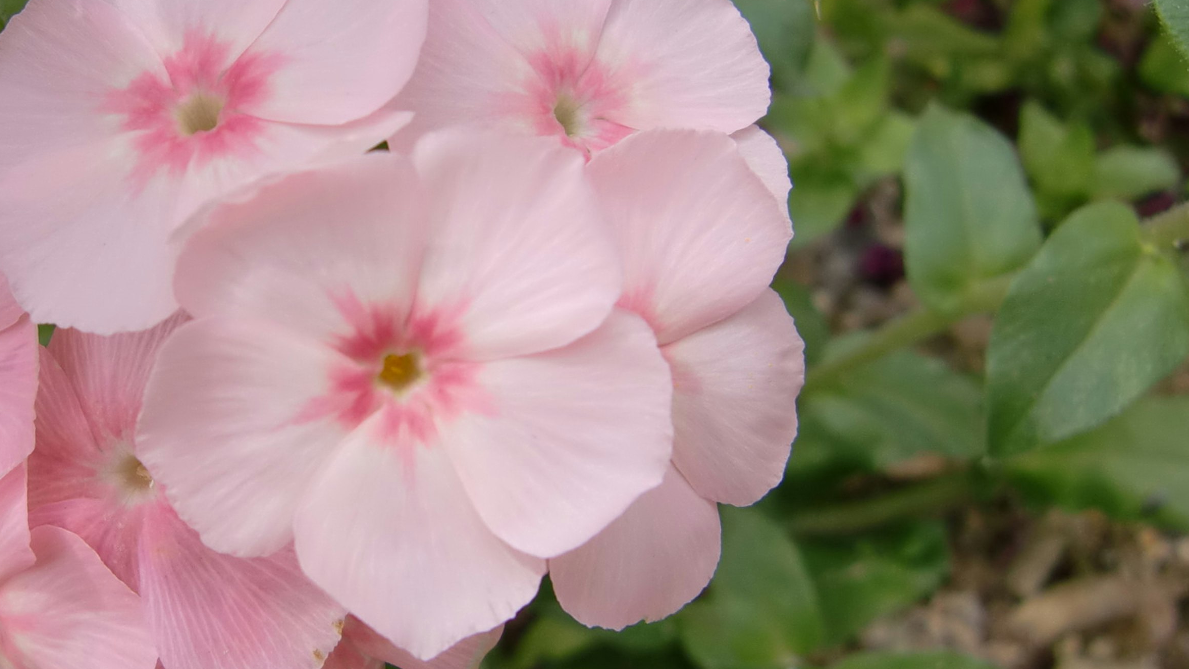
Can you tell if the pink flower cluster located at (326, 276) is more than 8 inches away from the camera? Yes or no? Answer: no
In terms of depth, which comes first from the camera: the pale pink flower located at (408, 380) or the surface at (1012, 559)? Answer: That would be the pale pink flower located at (408, 380).
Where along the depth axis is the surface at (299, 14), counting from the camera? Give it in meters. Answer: About 0.109 meters.
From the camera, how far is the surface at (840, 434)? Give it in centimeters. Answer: The camera is 18.2 centimeters from the surface at (840, 434).
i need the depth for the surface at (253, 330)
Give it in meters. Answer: The camera is 0.103 meters from the surface at (253, 330).
